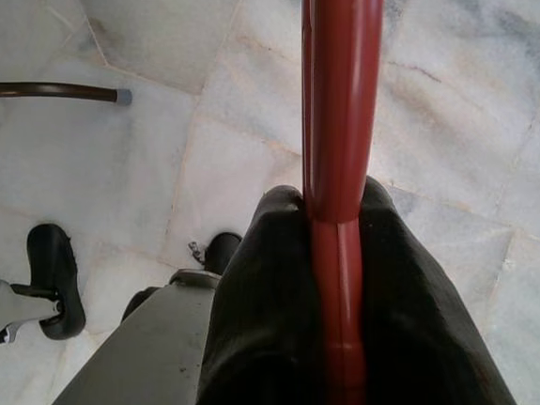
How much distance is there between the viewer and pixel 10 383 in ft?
2.096

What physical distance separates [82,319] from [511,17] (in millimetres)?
895

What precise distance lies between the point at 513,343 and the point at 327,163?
0.777 meters

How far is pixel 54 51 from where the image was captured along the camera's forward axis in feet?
2.081

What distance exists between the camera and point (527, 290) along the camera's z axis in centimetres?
67.0

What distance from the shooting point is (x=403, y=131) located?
65.4 centimetres

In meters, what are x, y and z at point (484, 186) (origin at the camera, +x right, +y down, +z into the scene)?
(0.370, -0.028, 0.663)

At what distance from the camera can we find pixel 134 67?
2.087 feet

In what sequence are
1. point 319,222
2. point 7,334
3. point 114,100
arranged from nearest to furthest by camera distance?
point 319,222 → point 7,334 → point 114,100

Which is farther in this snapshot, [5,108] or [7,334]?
[5,108]

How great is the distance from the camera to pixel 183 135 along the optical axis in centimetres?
63.7

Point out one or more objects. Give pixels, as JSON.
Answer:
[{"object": "red hanger", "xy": [338, 95]}]

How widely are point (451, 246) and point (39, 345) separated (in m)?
0.721

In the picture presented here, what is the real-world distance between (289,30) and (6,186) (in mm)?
550

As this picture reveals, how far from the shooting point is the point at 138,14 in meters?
0.636

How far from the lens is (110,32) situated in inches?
25.04

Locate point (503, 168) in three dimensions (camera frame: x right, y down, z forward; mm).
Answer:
(405, -59, 664)

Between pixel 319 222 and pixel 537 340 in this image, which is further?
pixel 537 340
